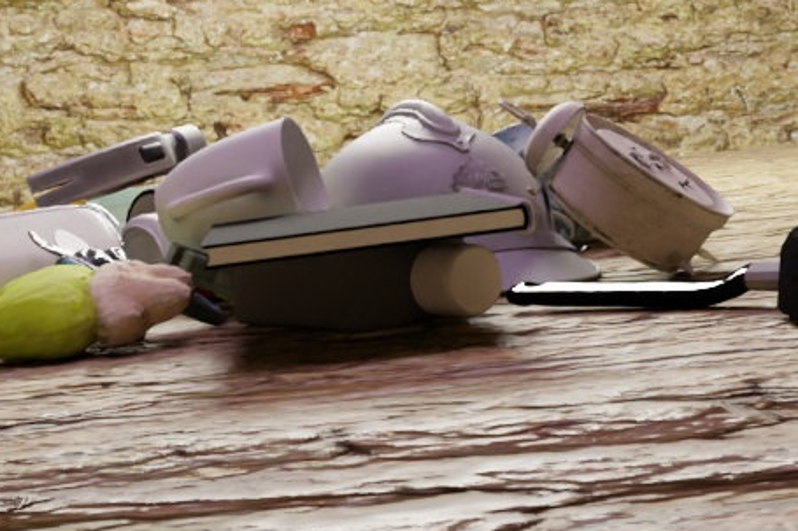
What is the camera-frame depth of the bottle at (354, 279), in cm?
86.3
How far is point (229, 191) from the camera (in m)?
0.914
